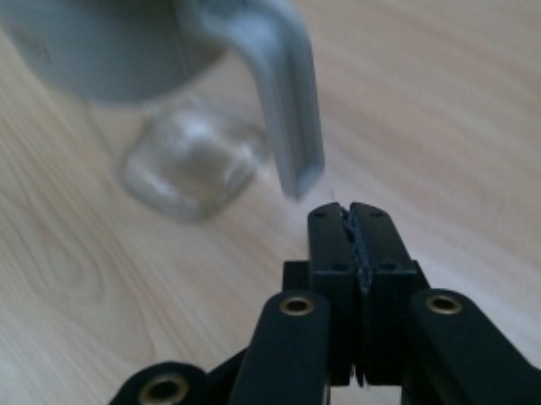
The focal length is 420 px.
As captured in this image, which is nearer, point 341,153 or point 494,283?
point 494,283

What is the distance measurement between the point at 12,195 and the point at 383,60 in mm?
212

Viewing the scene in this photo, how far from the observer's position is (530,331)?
0.147 meters

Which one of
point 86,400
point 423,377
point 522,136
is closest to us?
point 423,377

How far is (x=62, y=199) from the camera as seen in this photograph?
0.209 metres

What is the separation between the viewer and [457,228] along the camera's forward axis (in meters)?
0.175

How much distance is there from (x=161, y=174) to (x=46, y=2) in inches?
3.99

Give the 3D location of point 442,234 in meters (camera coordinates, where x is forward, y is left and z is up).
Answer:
(0.174, -0.075, -0.014)

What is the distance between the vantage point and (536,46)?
9.43 inches

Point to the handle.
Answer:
(283, 94)

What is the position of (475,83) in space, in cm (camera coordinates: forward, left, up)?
(22.7, -11.7, 6.8)

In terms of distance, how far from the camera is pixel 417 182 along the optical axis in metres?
0.192

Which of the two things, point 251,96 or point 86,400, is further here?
point 251,96

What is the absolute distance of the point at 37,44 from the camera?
0.130m

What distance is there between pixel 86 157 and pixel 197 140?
57 millimetres

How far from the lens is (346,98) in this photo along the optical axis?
230 mm

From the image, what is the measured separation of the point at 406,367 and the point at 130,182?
6.67 inches

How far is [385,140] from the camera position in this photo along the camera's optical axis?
0.209 metres
